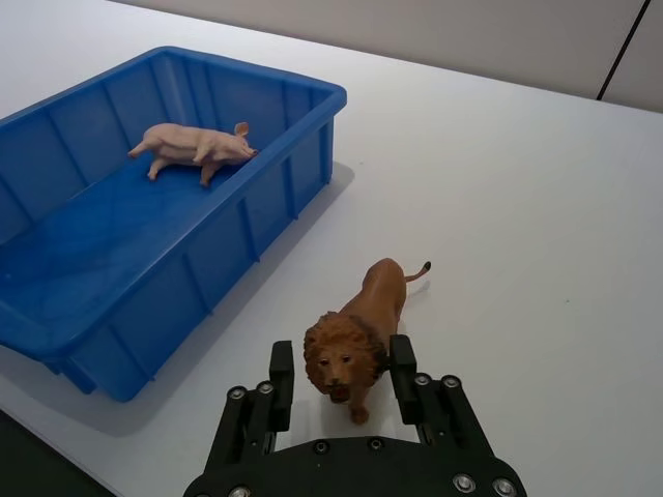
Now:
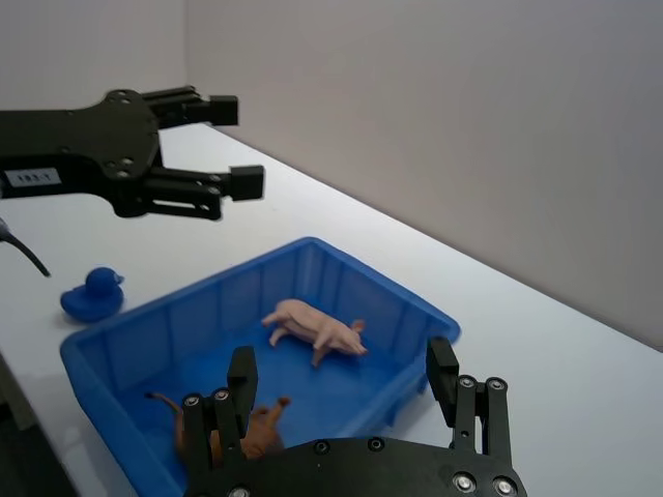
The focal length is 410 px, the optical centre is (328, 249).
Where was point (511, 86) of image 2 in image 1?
out of view
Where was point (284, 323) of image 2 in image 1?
[158, 151]
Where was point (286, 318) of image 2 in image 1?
[158, 144]
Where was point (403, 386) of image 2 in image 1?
[280, 154]
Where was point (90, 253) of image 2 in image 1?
out of view
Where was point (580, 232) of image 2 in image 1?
out of view
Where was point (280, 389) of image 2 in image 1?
[167, 217]
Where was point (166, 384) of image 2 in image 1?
[30, 245]
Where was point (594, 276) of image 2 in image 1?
[502, 26]
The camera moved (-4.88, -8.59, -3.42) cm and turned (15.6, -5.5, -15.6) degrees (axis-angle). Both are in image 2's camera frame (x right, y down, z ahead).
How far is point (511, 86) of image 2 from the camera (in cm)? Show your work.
In image 1: out of view, so can't triangulate
Depth by eye ≈ 47.4 cm
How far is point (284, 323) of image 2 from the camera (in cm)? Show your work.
In image 1: (158, 151)
Lens distortion: small
With the camera's turn undone = (158, 151) rotated by (-15.6, 5.5, 15.6) degrees = (223, 231)
Parallax in y = 231 - 323 = -92 px
Pixels from centre = 231 - 249 = -18 px
Depth = (focal length · move down - pixels from centre · move ahead) / parallax = (410 · (-8.59) - (-18) · (-3.42)) / (-92) = (-3521.9 - 61.56) / (-92) = -3583.46 / (-92) = 39.0 cm
